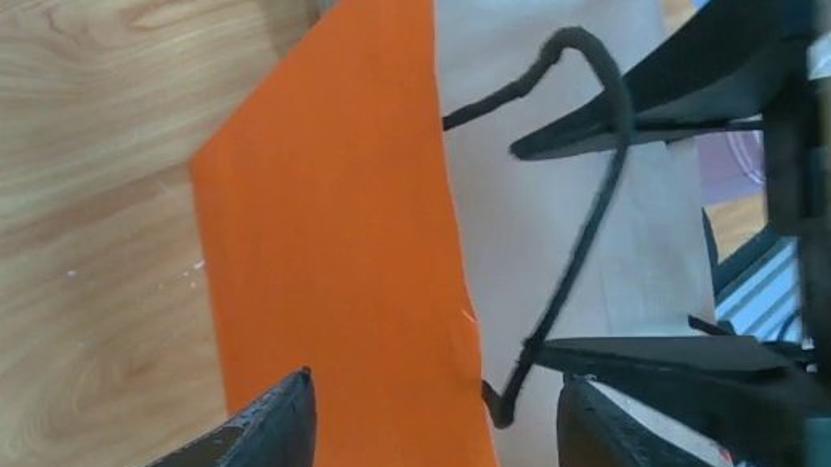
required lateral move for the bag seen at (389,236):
left
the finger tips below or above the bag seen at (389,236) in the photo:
below
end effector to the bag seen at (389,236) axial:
3.1 inches
